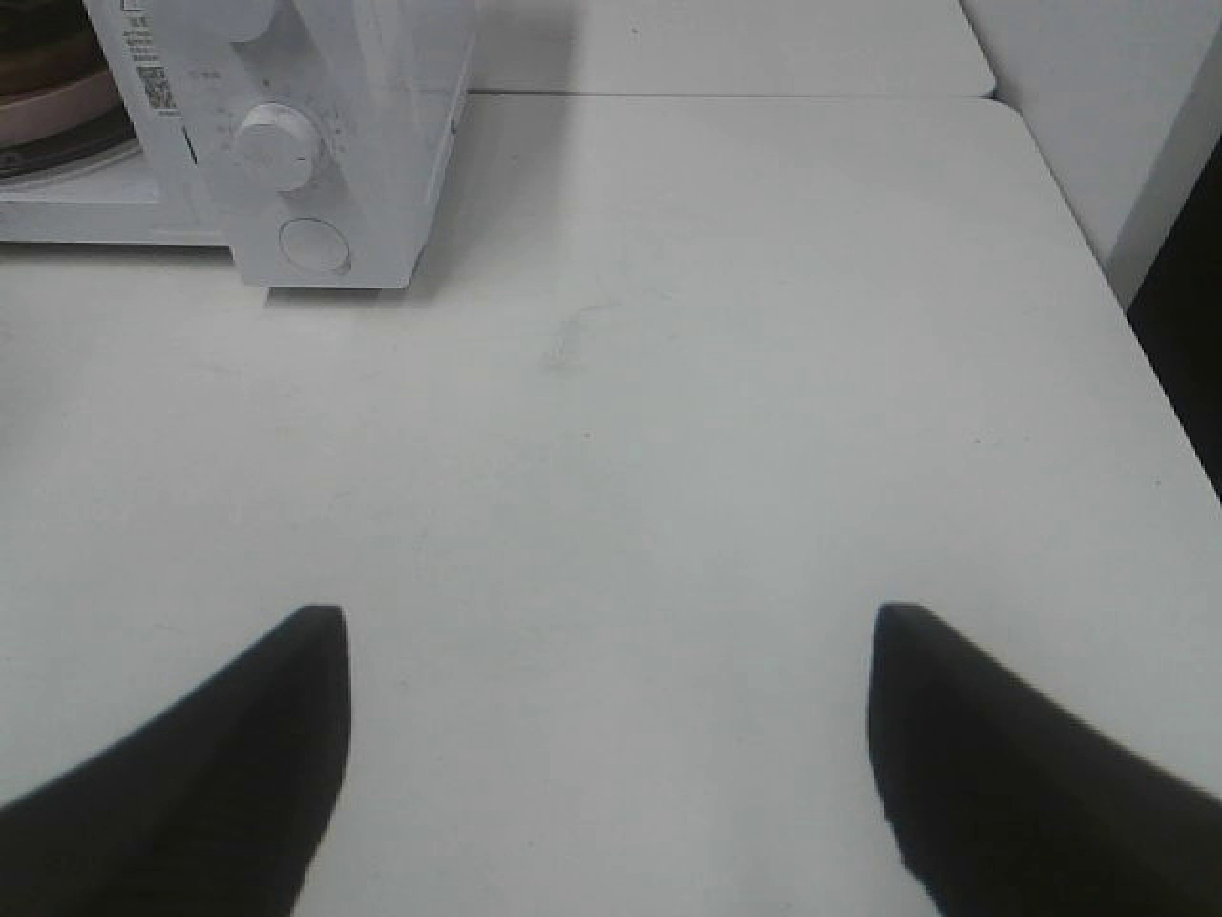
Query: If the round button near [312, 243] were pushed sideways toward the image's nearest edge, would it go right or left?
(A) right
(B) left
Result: (B)
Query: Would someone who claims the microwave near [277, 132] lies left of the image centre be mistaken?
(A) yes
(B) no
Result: (B)
